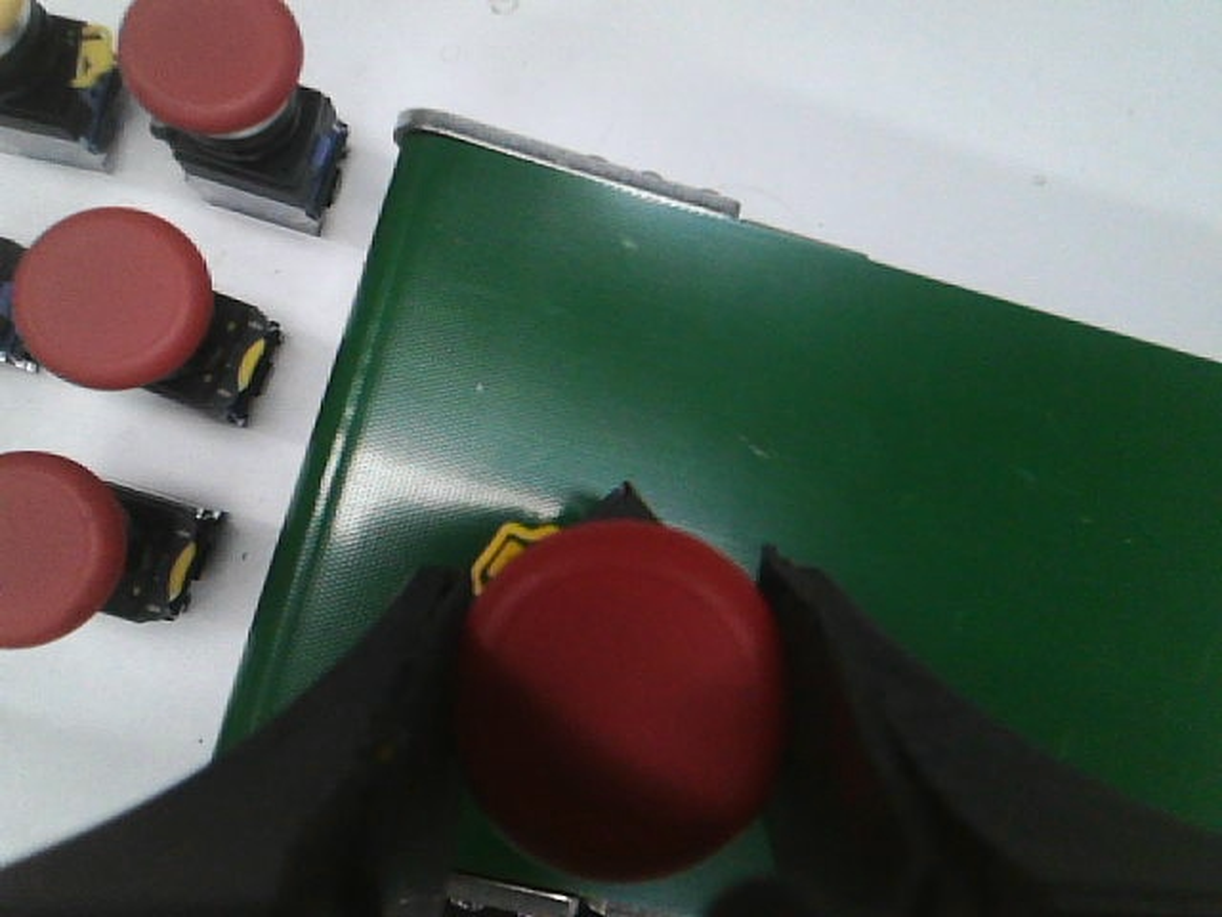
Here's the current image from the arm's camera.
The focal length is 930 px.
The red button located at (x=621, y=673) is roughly 0.04 m across.
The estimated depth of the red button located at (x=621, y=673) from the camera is 0.10 m.
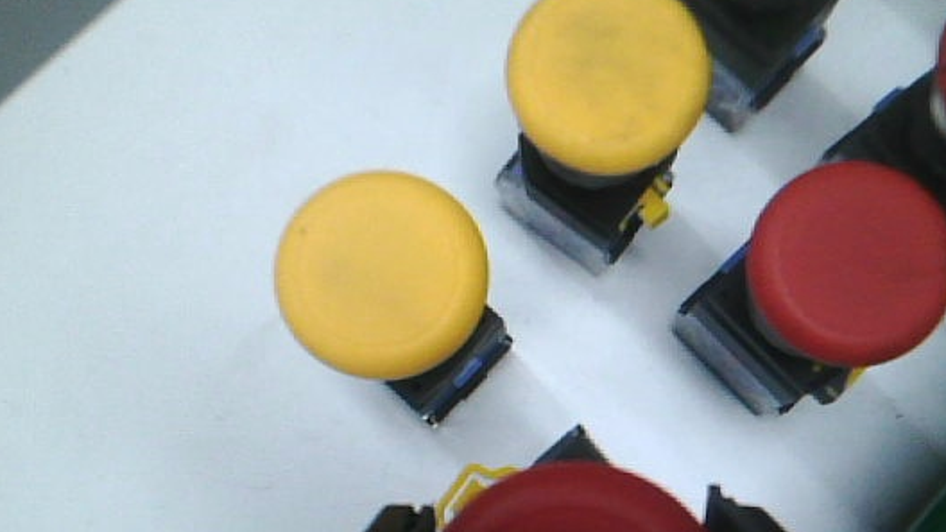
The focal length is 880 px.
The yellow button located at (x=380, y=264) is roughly 0.04 m across.
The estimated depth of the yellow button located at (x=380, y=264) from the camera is 0.16 m.
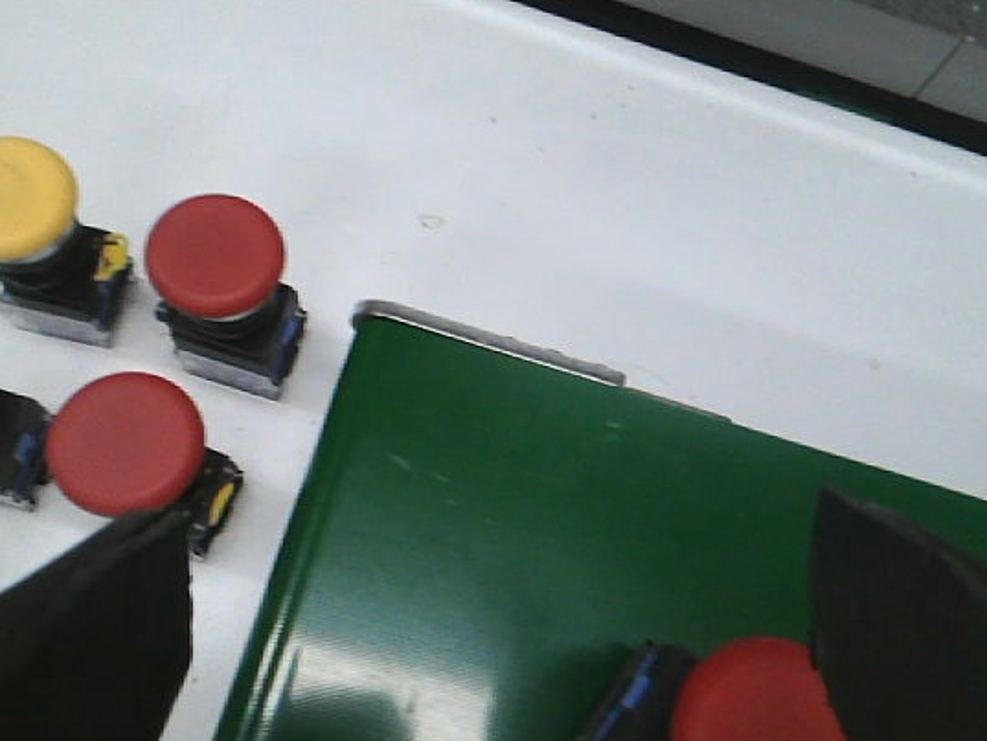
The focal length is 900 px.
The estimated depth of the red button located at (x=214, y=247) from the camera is 0.25 m.
